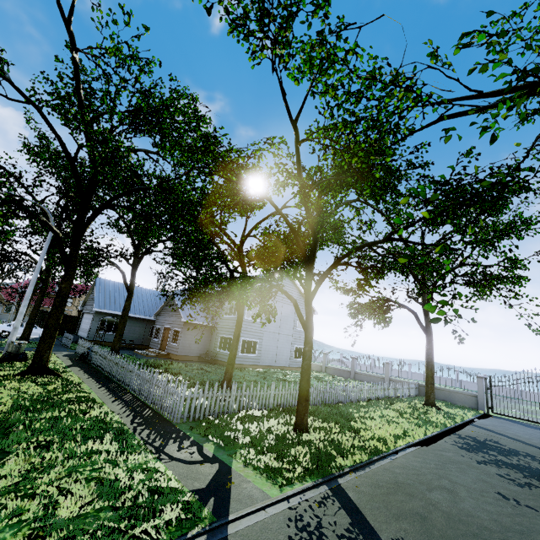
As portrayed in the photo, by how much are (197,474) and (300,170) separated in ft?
27.1

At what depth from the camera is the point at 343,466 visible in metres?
6.88

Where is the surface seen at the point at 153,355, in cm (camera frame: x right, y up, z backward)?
(-983, -720, -2270)

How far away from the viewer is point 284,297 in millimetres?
27047

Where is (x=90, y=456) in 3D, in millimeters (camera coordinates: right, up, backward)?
(-3715, -3854, -5594)

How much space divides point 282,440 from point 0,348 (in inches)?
803

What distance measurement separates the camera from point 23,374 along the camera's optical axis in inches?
434

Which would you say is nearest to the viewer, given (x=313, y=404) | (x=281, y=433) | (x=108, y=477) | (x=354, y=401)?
(x=108, y=477)

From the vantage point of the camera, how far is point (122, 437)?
6656 mm

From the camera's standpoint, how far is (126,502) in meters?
4.24

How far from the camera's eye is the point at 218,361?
23.3m

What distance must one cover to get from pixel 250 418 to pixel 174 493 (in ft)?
15.2

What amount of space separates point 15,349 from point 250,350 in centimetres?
1513

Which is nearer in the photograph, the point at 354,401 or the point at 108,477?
the point at 108,477

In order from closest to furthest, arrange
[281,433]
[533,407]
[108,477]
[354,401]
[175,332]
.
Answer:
[108,477] < [281,433] < [354,401] < [175,332] < [533,407]

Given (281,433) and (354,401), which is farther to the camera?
(354,401)

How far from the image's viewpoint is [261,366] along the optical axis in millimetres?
24188

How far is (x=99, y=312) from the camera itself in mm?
26141

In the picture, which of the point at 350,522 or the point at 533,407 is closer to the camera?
the point at 350,522

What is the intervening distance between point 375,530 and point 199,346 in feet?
70.3

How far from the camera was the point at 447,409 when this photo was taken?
59.0ft

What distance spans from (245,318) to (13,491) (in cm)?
1915

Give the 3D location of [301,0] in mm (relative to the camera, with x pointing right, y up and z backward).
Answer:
(591, 5035, -5043)
